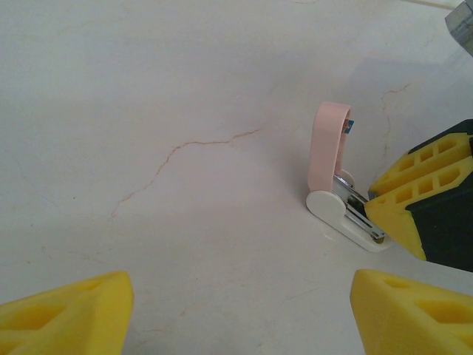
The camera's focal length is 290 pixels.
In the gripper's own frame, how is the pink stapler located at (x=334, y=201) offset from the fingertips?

60 mm to the right, 22 mm down, 91 mm forward

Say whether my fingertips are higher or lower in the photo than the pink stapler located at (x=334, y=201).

lower

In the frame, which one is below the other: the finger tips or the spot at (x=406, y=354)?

the spot at (x=406, y=354)

